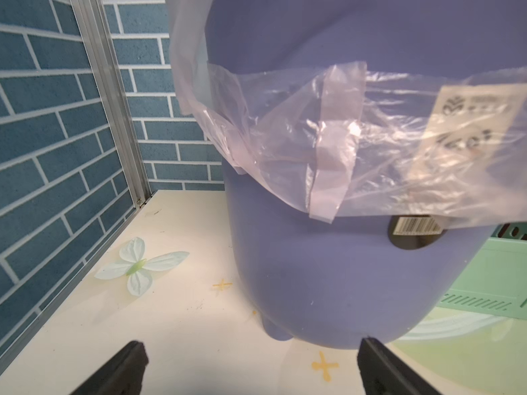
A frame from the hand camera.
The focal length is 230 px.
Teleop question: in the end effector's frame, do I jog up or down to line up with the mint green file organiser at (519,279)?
down
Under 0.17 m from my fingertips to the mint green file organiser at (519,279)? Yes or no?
no
